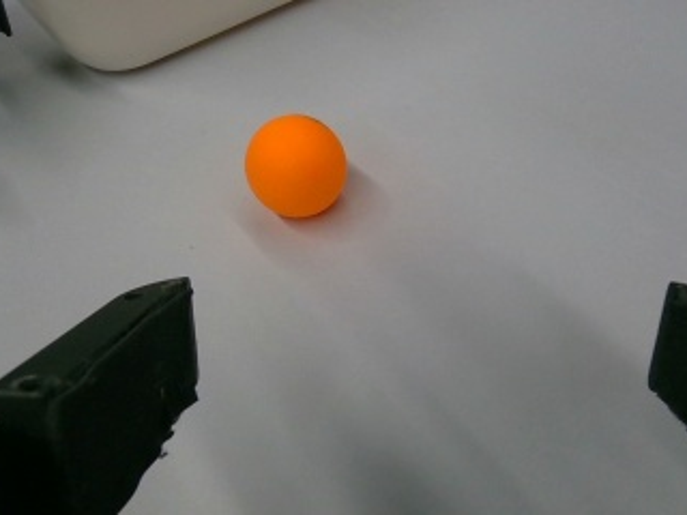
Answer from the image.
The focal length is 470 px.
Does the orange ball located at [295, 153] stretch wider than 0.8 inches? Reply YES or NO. YES
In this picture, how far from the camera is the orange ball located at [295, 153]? approximately 172 millimeters
